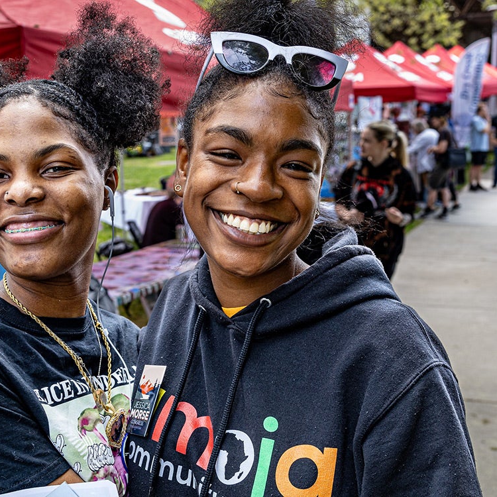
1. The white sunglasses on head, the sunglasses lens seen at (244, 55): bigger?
The white sunglasses on head
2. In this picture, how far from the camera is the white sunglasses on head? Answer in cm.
104.9 centimetres
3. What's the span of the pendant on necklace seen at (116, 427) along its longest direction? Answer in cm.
5.1 centimetres
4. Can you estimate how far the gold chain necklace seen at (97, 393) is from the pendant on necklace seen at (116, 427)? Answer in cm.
5.2 centimetres
